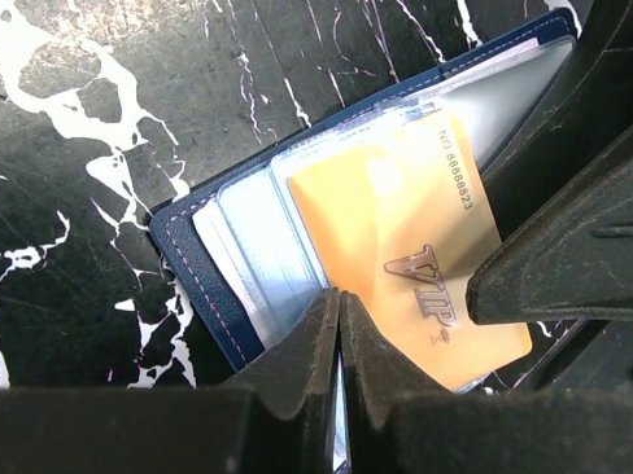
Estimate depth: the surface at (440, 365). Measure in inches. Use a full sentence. Seen from the camera, the surface at (440, 365) lies at a depth of 6.4 in.
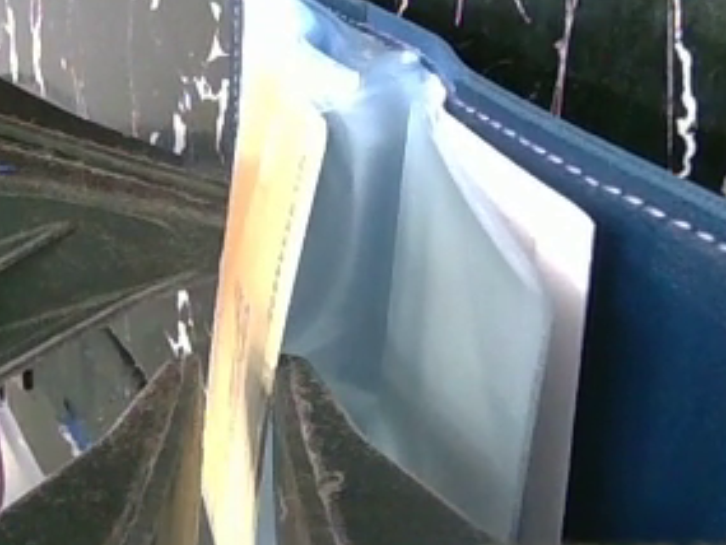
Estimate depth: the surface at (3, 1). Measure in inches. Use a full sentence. Seen from the camera, the surface at (3, 1) lies at a depth of 14.7 in.
